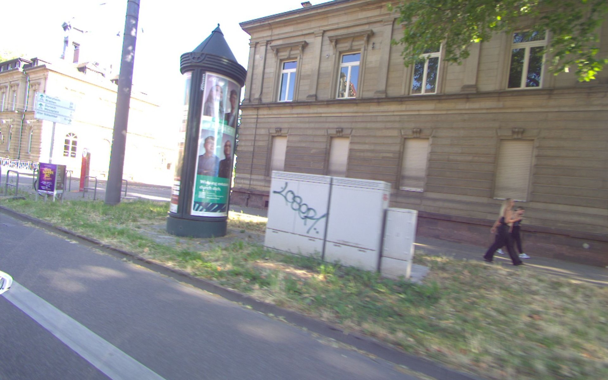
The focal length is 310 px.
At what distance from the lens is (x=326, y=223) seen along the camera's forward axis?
6151 millimetres

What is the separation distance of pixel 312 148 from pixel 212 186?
8058 mm

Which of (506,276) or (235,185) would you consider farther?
(235,185)

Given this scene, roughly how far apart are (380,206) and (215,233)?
14.2 ft

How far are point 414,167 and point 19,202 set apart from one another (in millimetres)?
13759

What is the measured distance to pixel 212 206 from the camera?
785 centimetres

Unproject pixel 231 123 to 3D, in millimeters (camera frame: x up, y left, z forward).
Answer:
(1872, 1915, 8092)

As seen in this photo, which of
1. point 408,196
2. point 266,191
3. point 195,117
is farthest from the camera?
point 266,191

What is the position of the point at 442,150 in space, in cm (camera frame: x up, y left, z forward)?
(181, -536, 1222)

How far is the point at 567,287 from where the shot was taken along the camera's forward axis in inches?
242

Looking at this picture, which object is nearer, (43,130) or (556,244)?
(556,244)

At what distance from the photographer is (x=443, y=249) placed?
9843 mm

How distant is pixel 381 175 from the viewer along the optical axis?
13415 mm

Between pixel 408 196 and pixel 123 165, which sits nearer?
pixel 123 165

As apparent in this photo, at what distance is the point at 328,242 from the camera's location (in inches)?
239

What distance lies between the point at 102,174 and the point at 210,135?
36.4 meters

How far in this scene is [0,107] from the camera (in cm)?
3691

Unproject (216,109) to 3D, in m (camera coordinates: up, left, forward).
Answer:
(2.11, 2.21, 7.72)

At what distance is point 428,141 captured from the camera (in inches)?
505

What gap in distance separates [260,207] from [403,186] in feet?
24.0

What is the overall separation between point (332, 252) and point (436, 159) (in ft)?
27.0

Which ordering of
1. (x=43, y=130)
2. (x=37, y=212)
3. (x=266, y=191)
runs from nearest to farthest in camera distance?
(x=37, y=212) < (x=266, y=191) < (x=43, y=130)

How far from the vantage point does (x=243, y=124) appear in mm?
17461
